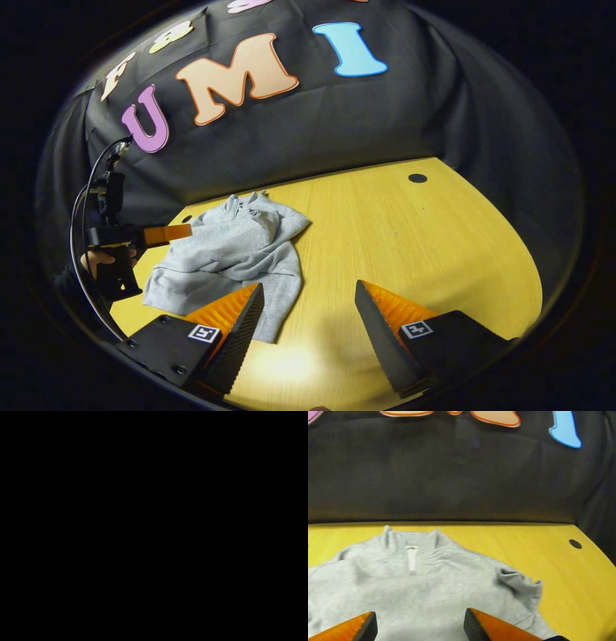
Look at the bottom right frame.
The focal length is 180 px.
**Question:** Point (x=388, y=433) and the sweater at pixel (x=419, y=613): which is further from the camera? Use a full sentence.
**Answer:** Between point (x=388, y=433) and the sweater at pixel (x=419, y=613), the more distant from the lens is point (x=388, y=433).

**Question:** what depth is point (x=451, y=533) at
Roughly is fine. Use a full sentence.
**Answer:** From the lens, point (x=451, y=533) is about 46 centimeters away.

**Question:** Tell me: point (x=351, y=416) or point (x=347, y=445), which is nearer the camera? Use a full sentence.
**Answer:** When point (x=351, y=416) and point (x=347, y=445) are compared by distance to the camera, the closer is point (x=351, y=416).

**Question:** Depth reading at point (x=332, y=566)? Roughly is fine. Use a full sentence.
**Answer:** The depth of point (x=332, y=566) is 25 centimeters.

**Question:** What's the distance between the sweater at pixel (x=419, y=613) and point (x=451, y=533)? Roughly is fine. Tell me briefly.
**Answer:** Straight-line distance, the sweater at pixel (x=419, y=613) to point (x=451, y=533): 27 centimeters.

